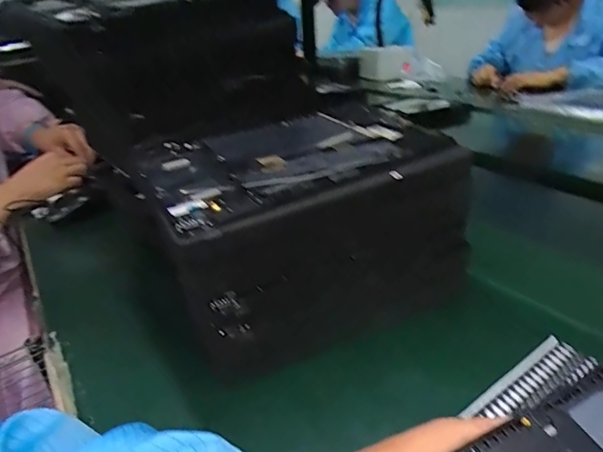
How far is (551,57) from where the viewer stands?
1.316 m

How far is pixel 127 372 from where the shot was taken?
37.3 centimetres

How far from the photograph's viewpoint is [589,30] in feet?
4.018

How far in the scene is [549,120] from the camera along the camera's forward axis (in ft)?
3.407

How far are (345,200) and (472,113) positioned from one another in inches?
36.05

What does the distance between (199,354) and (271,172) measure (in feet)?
0.488

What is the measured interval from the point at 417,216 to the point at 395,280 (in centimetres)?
5.7

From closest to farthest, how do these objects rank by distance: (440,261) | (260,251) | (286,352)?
(260,251) → (286,352) → (440,261)

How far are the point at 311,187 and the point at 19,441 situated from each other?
22.7 cm

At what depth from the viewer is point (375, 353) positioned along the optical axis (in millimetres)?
392

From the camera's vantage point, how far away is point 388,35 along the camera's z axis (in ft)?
6.263

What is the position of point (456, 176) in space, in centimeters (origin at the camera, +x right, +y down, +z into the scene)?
(12.8, -4.1, 37.2)

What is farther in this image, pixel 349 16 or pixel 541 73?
pixel 349 16

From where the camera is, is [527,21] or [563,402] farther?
[527,21]

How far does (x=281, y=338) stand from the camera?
1.168 feet

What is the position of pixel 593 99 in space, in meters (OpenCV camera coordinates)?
(0.699, -0.303, 1.081)

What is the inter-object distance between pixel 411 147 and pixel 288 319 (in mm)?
173

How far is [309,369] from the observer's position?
14.79 inches

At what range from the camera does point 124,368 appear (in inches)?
14.86

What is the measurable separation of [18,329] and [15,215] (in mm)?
233

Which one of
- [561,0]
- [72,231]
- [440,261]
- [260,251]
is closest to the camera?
[260,251]

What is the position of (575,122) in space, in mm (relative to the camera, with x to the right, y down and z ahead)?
(620, -235, 1018)

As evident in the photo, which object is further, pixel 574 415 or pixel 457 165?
pixel 457 165
